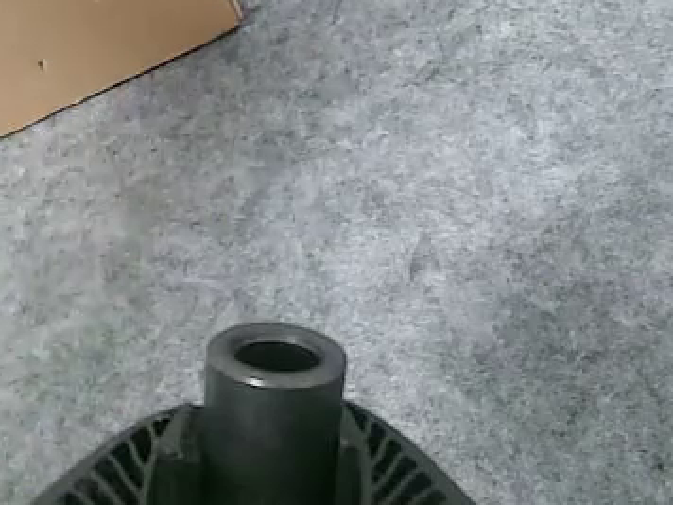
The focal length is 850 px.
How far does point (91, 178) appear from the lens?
29.5 centimetres

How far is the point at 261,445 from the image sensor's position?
11.5 centimetres

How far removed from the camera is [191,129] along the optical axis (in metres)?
0.292

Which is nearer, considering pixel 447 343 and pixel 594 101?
pixel 447 343

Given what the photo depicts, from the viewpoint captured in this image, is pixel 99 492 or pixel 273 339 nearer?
pixel 99 492

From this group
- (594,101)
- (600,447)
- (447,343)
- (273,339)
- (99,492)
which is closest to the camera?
(99,492)

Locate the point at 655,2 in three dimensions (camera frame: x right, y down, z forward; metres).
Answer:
(0.096, -0.075, 0.264)

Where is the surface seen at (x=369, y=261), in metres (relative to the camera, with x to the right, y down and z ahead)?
(0.010, 0.003, 0.250)

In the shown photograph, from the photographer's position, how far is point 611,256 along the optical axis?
0.232 m

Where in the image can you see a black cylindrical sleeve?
(269,483)

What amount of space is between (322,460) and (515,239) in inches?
5.39

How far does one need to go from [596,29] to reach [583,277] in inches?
3.24

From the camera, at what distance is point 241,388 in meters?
0.113

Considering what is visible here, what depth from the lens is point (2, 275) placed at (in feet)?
0.939

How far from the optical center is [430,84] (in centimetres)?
27.3

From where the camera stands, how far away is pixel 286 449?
115 millimetres

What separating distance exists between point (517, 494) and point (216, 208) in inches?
5.05

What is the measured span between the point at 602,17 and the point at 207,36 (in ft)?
0.432
